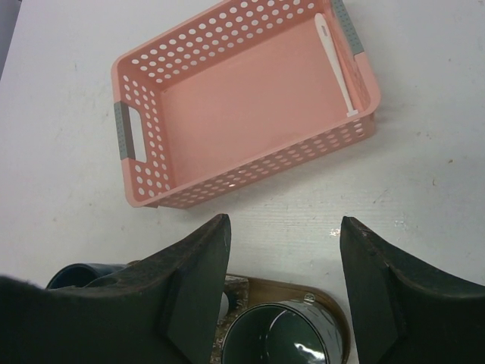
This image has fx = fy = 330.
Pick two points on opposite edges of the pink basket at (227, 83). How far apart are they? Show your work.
True size ~ 29.6 cm
Opposite edges: (119, 138), (361, 44)
Apparent size = sqrt((361 - 119)**2 + (138 - 44)**2) = 260 px
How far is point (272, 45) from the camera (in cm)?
45.5
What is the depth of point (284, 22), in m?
0.440
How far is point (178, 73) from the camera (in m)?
0.475
